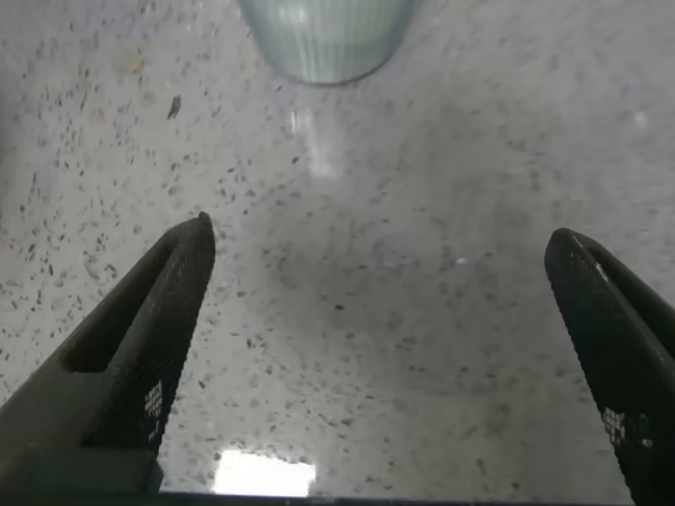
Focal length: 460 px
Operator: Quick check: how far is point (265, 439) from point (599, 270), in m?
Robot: Roughly 0.139 metres in a straight line.
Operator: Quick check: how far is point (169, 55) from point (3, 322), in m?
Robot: Roughly 0.138 metres in a straight line.
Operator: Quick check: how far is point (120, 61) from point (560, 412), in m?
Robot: Roughly 0.248 metres in a straight line.
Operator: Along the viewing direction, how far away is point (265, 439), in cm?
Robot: The depth is 18.2 centimetres.
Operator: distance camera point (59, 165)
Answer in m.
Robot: Its depth is about 0.203 metres.
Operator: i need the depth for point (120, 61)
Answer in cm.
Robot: 21.2 centimetres or so.
